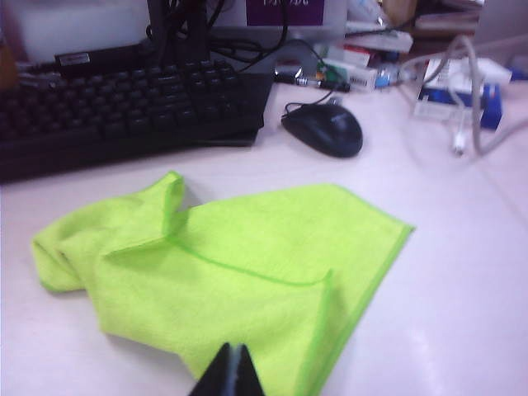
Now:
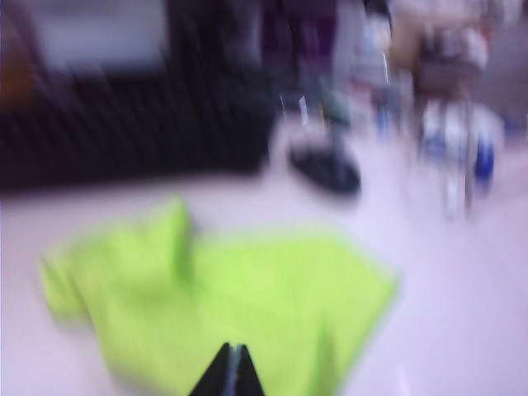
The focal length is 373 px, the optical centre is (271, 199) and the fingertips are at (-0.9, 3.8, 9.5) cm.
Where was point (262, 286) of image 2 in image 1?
[262, 246]
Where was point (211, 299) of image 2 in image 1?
[208, 264]
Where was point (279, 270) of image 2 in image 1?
[279, 228]
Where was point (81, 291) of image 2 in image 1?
[74, 266]
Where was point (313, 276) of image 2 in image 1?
[316, 232]
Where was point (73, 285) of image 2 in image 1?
[65, 262]
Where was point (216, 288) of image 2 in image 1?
[213, 253]
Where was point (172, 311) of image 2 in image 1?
[166, 279]
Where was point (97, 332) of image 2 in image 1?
[92, 303]
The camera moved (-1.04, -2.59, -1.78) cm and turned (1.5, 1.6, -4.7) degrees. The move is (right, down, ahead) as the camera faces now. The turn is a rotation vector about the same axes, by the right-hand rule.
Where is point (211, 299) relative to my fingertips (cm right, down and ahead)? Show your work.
Match in image 1: (208, 264)
Lens distortion: small
Corrected for the turn = (208, 264) rotated by (-1.5, -1.6, 4.7) degrees = (191, 269)
Parallax in y = 269 - 299 = -30 px
Pixels from centre = 269 - 199 = 70 px
Depth = (focal length * move down - pixels from centre * move ahead) / parallax = (373 * (-2.59) - 70 * (-1.78)) / (-30) = (-966.07 - (-124.6)) / (-30) = -841.47 / (-30) = 28.0 cm
Right of the camera = (x - centre x) * depth / focal length = (211 - 271) * 28.0 / 373 = -4.5 cm
Down from the camera = (y - centre y) * depth / focal length = (299 - 199) * 28.0 / 373 = 7.5 cm
Offset = (right, down, depth) - fingertips = (-4.5, 7.5, 28.0) - (-0.9, 3.8, 9.5) = (-3.6, 3.7, 18.5) cm
Would the fingertips close on that exact spot? no
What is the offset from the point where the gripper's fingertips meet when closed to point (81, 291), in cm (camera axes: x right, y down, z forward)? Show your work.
Match in image 1: (74, 266)
Lens distortion: small
Corrected for the turn = (74, 266) rotated by (-1.5, -1.6, 4.7) degrees = (54, 260)
Parallax in y = 260 - 291 = -31 px
Pixels from centre = 260 - 199 = 61 px
Depth = (focal length * move down - pixels from centre * move ahead) / parallax = (373 * (-2.59) - 61 * (-1.78)) / (-31) = (-966.07 - (-108.58)) / (-31) = -857.49 / (-31) = 27.7 cm
Right of the camera ≈ -14.0 cm
Down from the camera ≈ 6.8 cm
Offset = (right, down, depth) - fingertips = (-14.0, 6.8, 27.7) - (-0.9, 3.8, 9.5) = (-13.1, 3.0, 18.2) cm
Would the fingertips close on that exact spot? no
